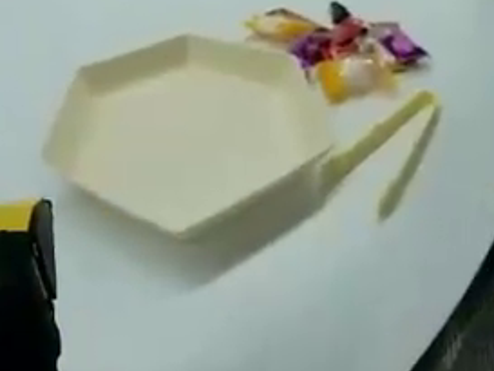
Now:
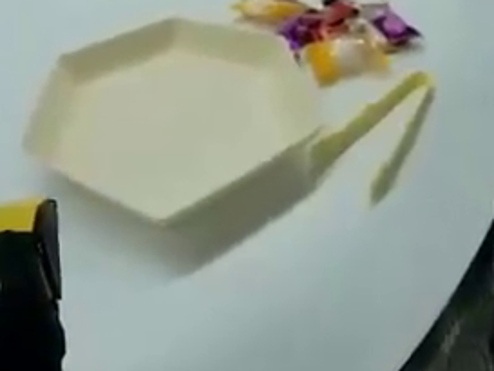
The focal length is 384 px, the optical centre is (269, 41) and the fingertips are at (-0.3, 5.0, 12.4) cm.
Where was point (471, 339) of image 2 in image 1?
[476, 343]
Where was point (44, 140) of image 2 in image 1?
[63, 151]
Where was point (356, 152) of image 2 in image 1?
[364, 170]
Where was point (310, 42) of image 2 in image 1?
[320, 61]
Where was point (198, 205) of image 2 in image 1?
[213, 219]
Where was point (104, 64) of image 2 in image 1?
[121, 77]
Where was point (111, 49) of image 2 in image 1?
[128, 63]
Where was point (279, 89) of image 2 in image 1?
[291, 107]
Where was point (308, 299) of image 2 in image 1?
[317, 312]
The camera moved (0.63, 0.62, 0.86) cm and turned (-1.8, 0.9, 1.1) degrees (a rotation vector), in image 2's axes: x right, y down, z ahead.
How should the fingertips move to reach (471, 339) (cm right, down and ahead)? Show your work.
Match in image 1: (476, 343)
Lens distortion: too large to triangulate
Depth by eye ≈ 13.8 cm
Right of the camera ≈ 11.0 cm
Down from the camera ≈ 16.2 cm
From the fingertips = (right, down, depth) - fingertips = (11.0, 16.2, 13.8) - (-0.3, 5.0, 12.4) = (11.3, 11.2, 1.4) cm
Is that point where the fingertips would close? no
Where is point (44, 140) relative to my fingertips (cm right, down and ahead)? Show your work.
Match in image 1: (63, 151)
Lens distortion: too large to triangulate
Depth by eye ≈ 23.0 cm
Right of the camera ≈ -15.9 cm
Down from the camera ≈ 6.9 cm
From the fingertips = (right, down, depth) - fingertips = (-15.9, 6.9, 23.0) - (-0.3, 5.0, 12.4) = (-15.6, 1.9, 10.6) cm
Is that point where the fingertips would close? no
